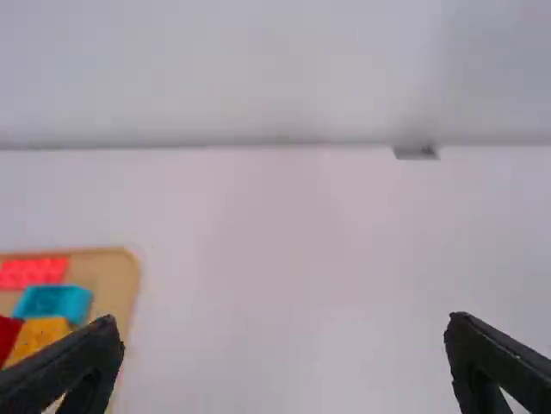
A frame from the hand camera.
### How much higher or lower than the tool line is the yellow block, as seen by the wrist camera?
5.7 inches down

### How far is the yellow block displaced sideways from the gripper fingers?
8.2 inches left

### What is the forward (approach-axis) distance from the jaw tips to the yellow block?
5.5 inches

